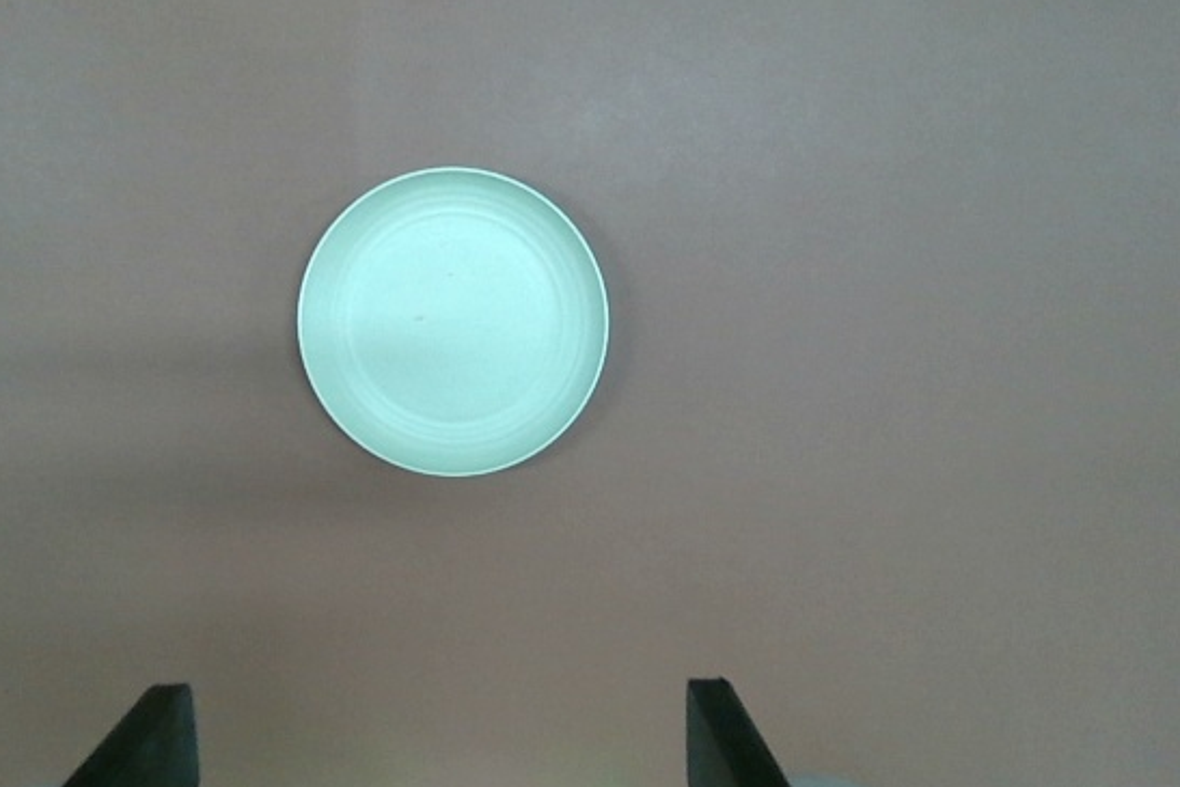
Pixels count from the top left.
**Looking at the green plate near (451, 292), how wide is it (inches)? Use a full sentence.**
Measured across, the green plate near (451, 292) comes to 8.8 inches.

**Checking: how far is the green plate near (451, 292) from my camera right now (inches)? Use a full sentence.**
The estimated depth of the green plate near (451, 292) from the camera is 24.3 inches.

